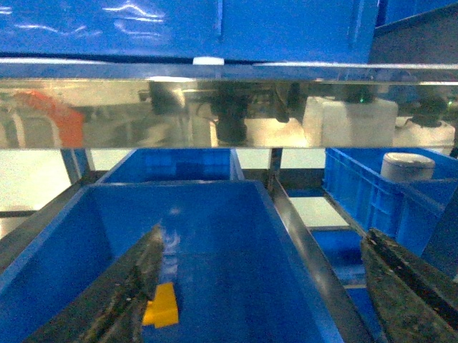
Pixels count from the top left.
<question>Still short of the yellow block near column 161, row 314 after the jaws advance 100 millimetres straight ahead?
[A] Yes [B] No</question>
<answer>[A] Yes</answer>
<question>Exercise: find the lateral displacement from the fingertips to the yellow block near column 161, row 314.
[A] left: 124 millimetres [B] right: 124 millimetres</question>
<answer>[A] left: 124 millimetres</answer>
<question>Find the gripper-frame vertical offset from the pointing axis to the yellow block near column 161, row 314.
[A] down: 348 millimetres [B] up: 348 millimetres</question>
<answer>[A] down: 348 millimetres</answer>
